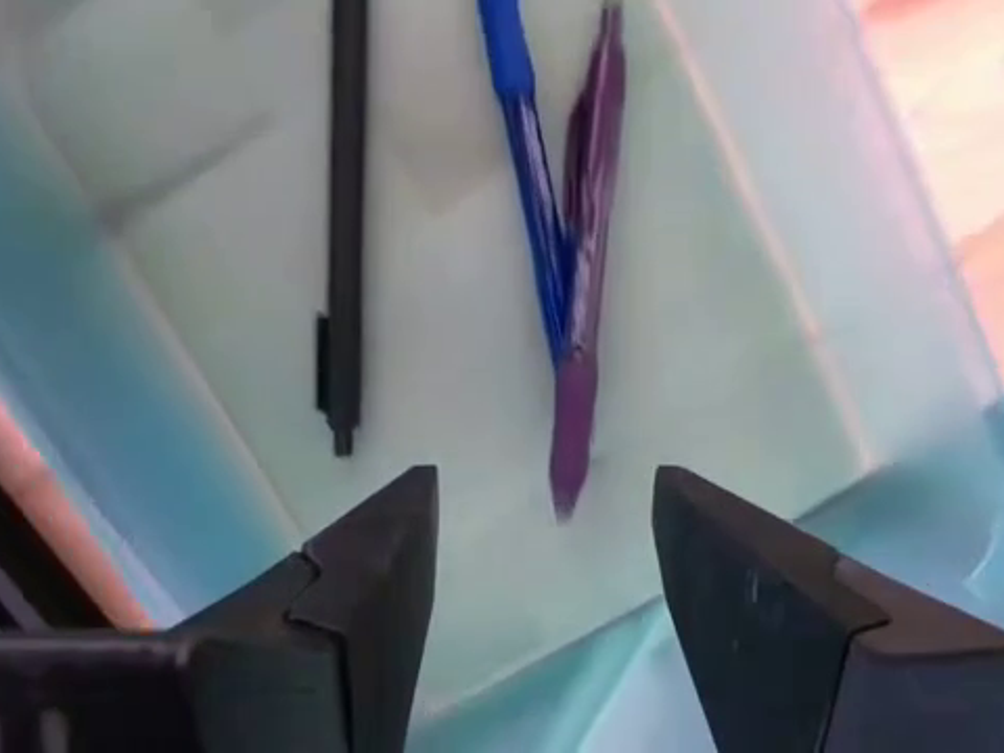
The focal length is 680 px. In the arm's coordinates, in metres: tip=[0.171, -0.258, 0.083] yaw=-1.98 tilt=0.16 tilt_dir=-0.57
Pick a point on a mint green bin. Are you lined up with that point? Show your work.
Mint green bin: pixel (774, 314)
Where the gripper would land: (522, 382)
Error right in the picture ≈ 0.077 m
Error up in the picture ≈ 0.021 m
Picture right, in the arm's axes = (cos(yaw), sin(yaw)) = (cos(-1.98), sin(-1.98)) = (-0.398, -0.917)
Picture up, in the arm's axes = (-sin(yaw), cos(yaw)) = (0.917, -0.398)
Move = error right × picture right + error up × picture up = 0.077 × (-0.398, -0.917) + 0.021 × (0.917, -0.398) = (-0.011, -0.079) m
Goal = tip + move = (0.171, -0.258) + (-0.011, -0.079) = (0.160, -0.337) m
Length of the move = √((-0.011)² + (-0.079)²) = 0.080 m
Lined up (within 0.02 m)? 0.080 ≥ 0.02, so no
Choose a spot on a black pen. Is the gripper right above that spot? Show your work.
Black pen: pixel (346, 210)
Where the gripper would land: (522, 382)
Error right in the picture ≈ -0.052 m
Error up in the picture ≈ 0.052 m
Picture right, in the arm's axes = (cos(yaw), sin(yaw)) = (cos(-1.98), sin(-1.98)) = (-0.398, -0.917)
Picture up, in the arm's axes = (-sin(yaw), cos(yaw)) = (0.917, -0.398)
Move = error right × picture right + error up × picture up = -0.052 × (-0.398, -0.917) + 0.052 × (0.917, -0.398) = (0.068, 0.027) m
Goal = tip + move = (0.171, -0.258) + (0.068, 0.027) = (0.239, -0.231) m
Length of the move = √(0.068² + 0.027²) = 0.073 m
Lined up (within 0.02 m)? 0.073 ≥ 0.02, so no
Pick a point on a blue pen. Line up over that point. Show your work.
Blue pen: pixel (523, 170)
Where the gripper would land: (522, 382)
Error right in the picture ≈ -0.001 m
Error up in the picture ≈ 0.063 m
Picture right, in the arm's axes = (cos(yaw), sin(yaw)) = (cos(-1.98), sin(-1.98)) = (-0.398, -0.917)
Picture up, in the arm's axes = (-sin(yaw), cos(yaw)) = (0.917, -0.398)
Move = error right × picture right + error up × picture up = -0.001 × (-0.398, -0.917) + 0.063 × (0.917, -0.398) = (0.058, -0.024) m
Goal = tip + move = (0.171, -0.258) + (0.058, -0.024) = (0.229, -0.282) m
Length of the move = √(0.058² + (-0.024)²) = 0.063 m
Lined up before the move (within 0.02 m)? 0.063 ≥ 0.02, so no
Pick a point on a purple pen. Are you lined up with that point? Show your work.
Purple pen: pixel (586, 231)
Where the gripper would land: (522, 382)
Error right in the picture ≈ 0.017 m
Error up in the picture ≈ 0.046 m
Picture right, in the arm's axes = (cos(yaw), sin(yaw)) = (cos(-1.98), sin(-1.98)) = (-0.398, -0.917)
Picture up, in the arm's axes = (-sin(yaw), cos(yaw)) = (0.917, -0.398)
Move = error right × picture right + error up × picture up = 0.017 × (-0.398, -0.917) + 0.046 × (0.917, -0.398) = (0.035, -0.034) m
Goal = tip + move = (0.171, -0.258) + (0.035, -0.034) = (0.206, -0.292) m
Length of the move = √(0.035² + (-0.034)²) = 0.049 m
Lined up (within 0.02 m)? 0.049 ≥ 0.02, so no
